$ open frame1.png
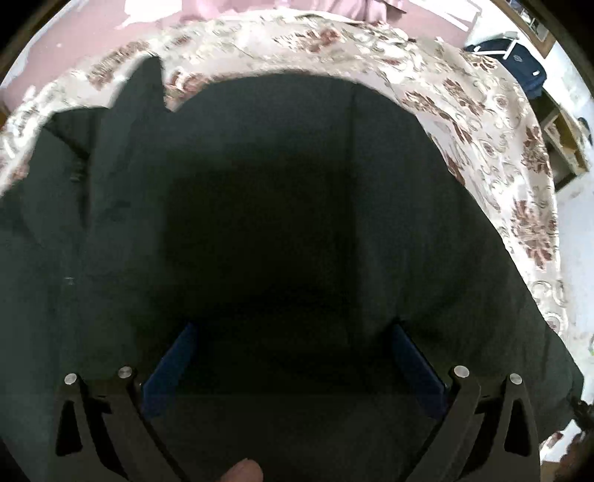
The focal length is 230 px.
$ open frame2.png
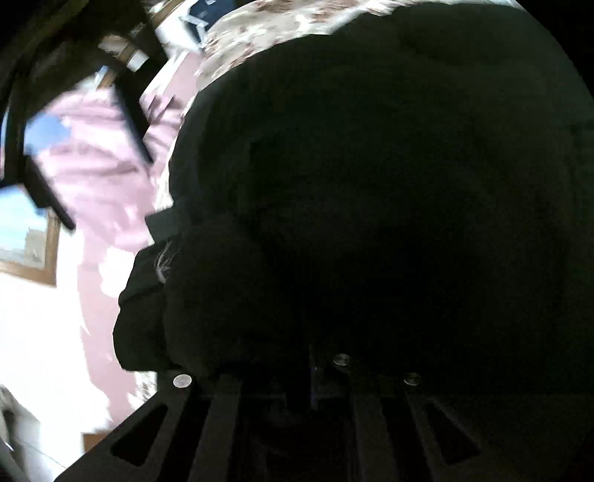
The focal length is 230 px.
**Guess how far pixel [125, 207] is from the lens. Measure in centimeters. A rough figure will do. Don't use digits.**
seventy-three centimetres

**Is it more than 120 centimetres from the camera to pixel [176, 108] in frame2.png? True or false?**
false

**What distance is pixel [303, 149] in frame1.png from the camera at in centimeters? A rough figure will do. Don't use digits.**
eleven centimetres

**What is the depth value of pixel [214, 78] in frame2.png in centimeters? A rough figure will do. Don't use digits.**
sixty-three centimetres

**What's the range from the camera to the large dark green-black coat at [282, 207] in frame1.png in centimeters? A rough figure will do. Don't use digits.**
eleven centimetres

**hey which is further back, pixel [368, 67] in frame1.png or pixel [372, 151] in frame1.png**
pixel [368, 67] in frame1.png

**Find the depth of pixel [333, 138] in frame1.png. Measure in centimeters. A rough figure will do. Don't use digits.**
eleven centimetres

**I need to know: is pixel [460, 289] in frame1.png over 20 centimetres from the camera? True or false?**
false

